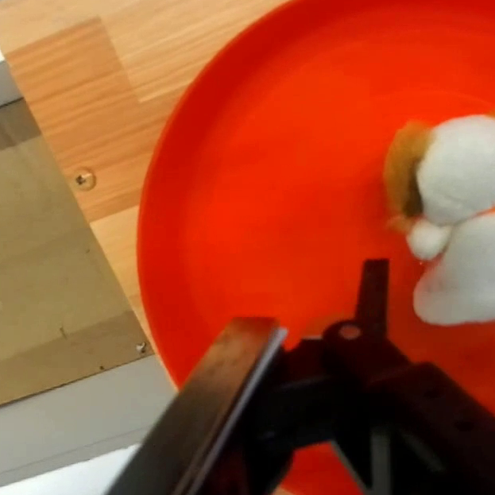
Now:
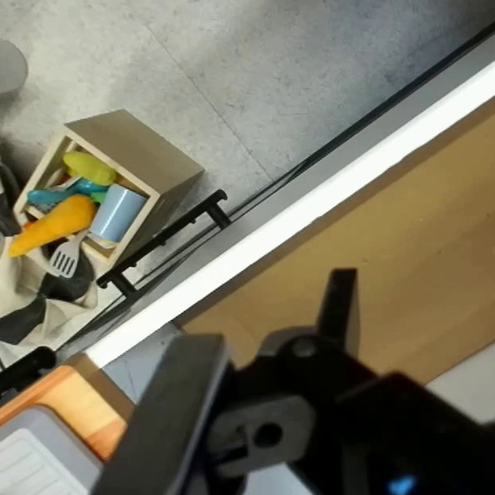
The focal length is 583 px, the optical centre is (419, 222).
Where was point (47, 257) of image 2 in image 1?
out of view
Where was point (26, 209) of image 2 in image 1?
out of view
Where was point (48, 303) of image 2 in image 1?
out of view
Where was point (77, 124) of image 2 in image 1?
out of view
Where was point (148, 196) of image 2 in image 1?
out of view
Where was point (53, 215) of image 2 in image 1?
out of view
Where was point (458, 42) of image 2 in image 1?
hidden
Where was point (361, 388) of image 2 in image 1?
on the gripper
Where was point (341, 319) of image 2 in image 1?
on the gripper
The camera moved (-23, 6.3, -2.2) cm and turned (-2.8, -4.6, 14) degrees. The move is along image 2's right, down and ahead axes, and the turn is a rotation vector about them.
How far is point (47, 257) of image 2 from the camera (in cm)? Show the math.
In image 1: out of view, so can't triangulate
Depth ≈ 80.6 cm
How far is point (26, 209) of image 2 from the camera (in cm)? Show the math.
In image 1: out of view, so can't triangulate
Depth ≈ 72.3 cm
